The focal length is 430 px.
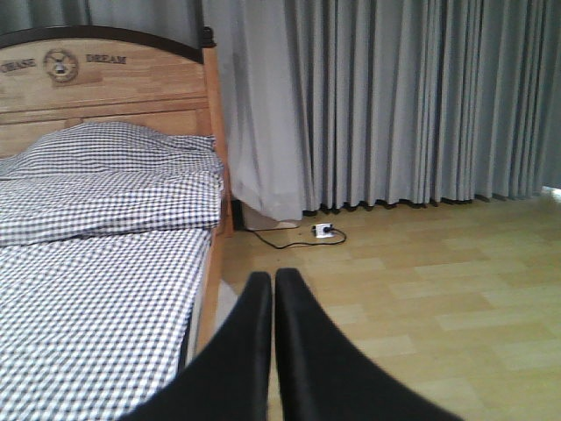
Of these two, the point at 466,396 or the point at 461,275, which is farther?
the point at 461,275

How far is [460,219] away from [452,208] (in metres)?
0.178

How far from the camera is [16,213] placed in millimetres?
1428

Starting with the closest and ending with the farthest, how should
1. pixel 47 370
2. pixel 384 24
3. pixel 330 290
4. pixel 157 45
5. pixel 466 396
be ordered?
1. pixel 47 370
2. pixel 466 396
3. pixel 330 290
4. pixel 157 45
5. pixel 384 24

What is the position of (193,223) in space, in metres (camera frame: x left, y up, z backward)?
(0.254, -0.100, -1.399)

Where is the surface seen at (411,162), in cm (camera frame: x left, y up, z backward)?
(-84.6, 17.9, -265.7)

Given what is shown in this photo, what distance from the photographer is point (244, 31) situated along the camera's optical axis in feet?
7.308

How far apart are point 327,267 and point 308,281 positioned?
153 mm

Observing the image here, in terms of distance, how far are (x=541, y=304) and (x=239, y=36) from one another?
182.5 centimetres

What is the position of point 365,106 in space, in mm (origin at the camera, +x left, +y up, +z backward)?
(-545, 499, -2540)

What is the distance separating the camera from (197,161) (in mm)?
2041

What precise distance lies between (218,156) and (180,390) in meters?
2.281

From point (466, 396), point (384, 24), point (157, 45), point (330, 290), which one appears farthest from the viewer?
point (384, 24)

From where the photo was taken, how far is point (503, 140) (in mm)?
2628

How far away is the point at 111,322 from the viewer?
0.939 metres

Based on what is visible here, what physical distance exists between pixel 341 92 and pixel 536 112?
3.875 feet

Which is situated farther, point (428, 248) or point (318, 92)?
point (318, 92)

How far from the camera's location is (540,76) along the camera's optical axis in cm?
253.3

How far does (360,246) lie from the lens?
7.462 ft

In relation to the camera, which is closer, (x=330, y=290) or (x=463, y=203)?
(x=330, y=290)

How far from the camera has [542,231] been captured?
2309 mm

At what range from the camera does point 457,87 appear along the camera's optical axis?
252.5 cm

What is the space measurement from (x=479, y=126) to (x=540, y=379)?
162.7 cm
